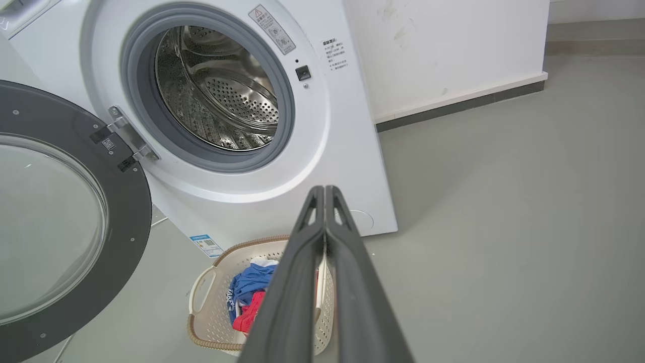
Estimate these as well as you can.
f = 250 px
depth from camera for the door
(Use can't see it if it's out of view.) 0.443 m
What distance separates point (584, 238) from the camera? 0.513 m
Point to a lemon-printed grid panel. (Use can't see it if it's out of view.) can't see it
